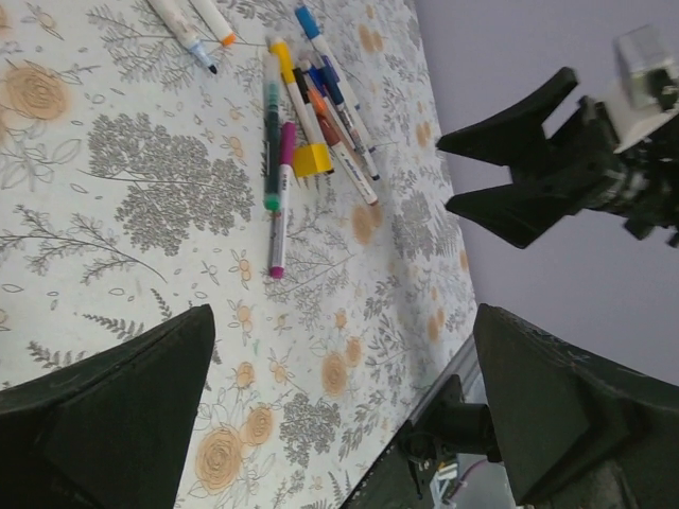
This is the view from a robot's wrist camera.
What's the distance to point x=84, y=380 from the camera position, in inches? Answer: Roughly 3.3 in.
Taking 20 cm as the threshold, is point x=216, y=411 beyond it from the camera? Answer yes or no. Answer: Yes.
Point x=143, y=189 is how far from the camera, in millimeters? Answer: Close to 284 mm.
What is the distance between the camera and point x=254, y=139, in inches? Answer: About 14.9 in from the camera.
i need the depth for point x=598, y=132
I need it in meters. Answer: The depth is 0.337 m.
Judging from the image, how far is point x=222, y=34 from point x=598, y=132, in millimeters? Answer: Best guess: 298 mm.
